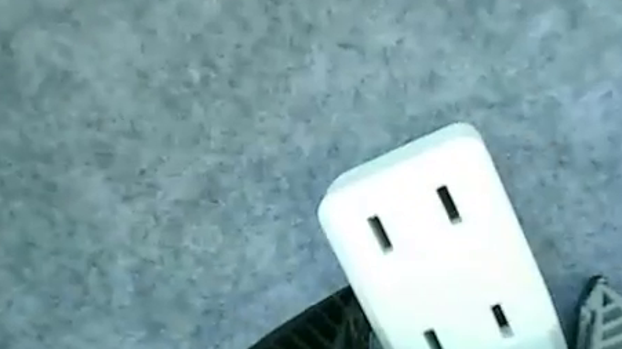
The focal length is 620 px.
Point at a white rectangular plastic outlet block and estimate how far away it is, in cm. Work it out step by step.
Pixel: (433, 271)
Edge pixels: (374, 329), (533, 256)
Size in the image = sqrt((533 - 374)^2 + (329 - 256)^2) = 175 px
Real size: about 2.9 cm
Depth = focal length * real size / size in the image = 620 * 2.9 / 175 = 10.3 cm
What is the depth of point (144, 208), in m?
0.123
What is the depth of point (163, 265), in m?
0.126
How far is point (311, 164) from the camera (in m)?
0.117
